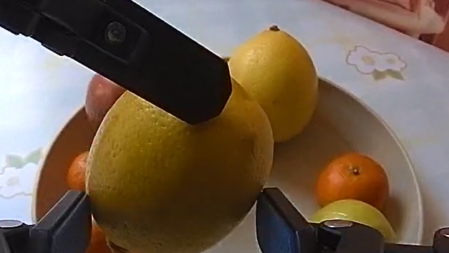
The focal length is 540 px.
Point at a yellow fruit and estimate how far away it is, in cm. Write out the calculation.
Pixel: (271, 65)
Edges: (252, 38), (309, 122)
Span in the image = sqrt((309 - 252)**2 + (122 - 38)**2) = 102 px
Actual span ~ 5.5 cm
Distance = focal length * actual span / span in the image = 540 * 5.5 / 102 = 29.1 cm
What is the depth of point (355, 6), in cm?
51.5
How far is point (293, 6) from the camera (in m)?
0.424
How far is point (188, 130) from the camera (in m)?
0.132
